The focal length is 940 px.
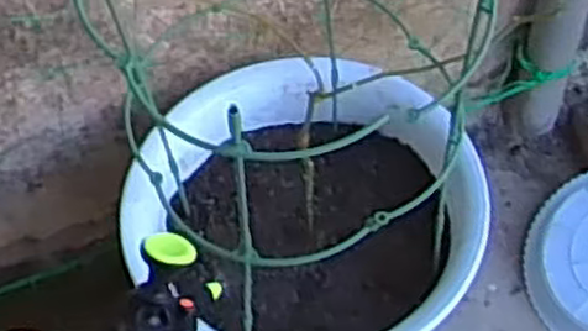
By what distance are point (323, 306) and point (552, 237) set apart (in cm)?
35.8

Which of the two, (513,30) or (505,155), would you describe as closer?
(513,30)

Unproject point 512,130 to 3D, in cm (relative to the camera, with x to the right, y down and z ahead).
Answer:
(28.0, -4.5, 119.9)

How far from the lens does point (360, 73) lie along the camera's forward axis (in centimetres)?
91.7

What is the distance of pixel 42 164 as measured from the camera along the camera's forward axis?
1.026 meters

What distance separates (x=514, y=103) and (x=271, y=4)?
380mm

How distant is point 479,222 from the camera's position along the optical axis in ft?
2.737

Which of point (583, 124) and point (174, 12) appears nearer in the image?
point (174, 12)

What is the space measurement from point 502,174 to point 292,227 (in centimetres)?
38.3

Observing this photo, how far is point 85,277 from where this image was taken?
116.8cm

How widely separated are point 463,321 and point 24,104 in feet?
1.757

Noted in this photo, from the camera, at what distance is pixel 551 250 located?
1.093 m

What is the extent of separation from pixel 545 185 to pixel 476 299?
188 millimetres

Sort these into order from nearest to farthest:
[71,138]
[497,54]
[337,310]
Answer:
[337,310] → [71,138] → [497,54]

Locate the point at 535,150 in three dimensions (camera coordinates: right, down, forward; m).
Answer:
(0.310, -0.020, 1.200)

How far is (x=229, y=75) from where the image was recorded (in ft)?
3.192

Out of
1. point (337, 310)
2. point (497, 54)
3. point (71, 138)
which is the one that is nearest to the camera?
point (337, 310)

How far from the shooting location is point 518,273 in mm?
1103

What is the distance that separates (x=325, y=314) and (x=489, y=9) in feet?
1.320

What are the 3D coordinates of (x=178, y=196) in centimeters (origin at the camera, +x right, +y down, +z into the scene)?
(-11.2, 3.0, 92.3)

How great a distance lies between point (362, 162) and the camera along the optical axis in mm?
963

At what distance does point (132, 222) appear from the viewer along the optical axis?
34.31 inches

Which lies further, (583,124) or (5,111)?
(583,124)
